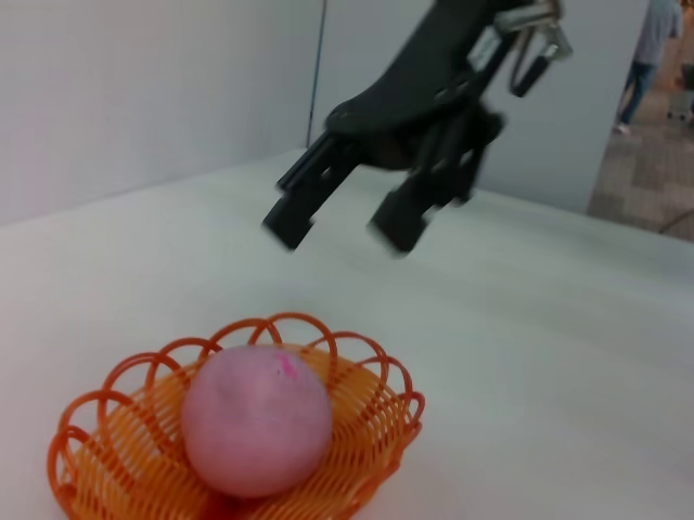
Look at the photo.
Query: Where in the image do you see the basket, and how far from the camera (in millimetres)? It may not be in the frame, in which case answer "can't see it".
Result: (363, 439), 288 mm
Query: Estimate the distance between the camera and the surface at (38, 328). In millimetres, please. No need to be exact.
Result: 368 mm
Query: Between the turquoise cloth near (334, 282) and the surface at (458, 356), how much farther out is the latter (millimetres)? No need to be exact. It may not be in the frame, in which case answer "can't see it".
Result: can't see it
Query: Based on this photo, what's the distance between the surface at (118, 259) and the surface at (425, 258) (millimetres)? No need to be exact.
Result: 245 mm
